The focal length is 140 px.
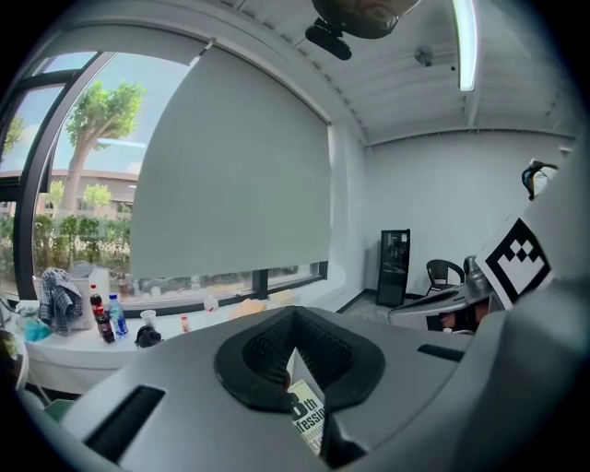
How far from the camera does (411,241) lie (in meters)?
1.752

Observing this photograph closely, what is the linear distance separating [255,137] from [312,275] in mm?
1542

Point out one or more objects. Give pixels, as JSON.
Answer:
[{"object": "book", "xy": [308, 419]}]

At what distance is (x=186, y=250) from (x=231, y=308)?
473 mm

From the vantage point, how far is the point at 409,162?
1723 millimetres

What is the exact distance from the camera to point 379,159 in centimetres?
205.9

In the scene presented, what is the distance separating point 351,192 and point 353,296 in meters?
1.377

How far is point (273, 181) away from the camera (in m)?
1.015

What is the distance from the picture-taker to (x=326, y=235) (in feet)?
5.058

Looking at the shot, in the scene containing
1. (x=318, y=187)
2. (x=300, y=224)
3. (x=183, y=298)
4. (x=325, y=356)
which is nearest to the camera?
(x=325, y=356)

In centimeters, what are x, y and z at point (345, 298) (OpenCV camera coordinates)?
(62.2, 74.0, 153.5)

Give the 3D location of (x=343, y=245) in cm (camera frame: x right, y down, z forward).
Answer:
(56.8, 10.1, 152.7)

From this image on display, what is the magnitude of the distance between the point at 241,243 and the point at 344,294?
1.296 m

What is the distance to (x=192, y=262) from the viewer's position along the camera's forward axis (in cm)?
64.6

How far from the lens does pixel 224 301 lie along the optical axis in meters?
0.848

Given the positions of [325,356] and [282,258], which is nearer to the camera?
[325,356]

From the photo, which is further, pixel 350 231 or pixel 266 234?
pixel 350 231

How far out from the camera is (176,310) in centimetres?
63.0
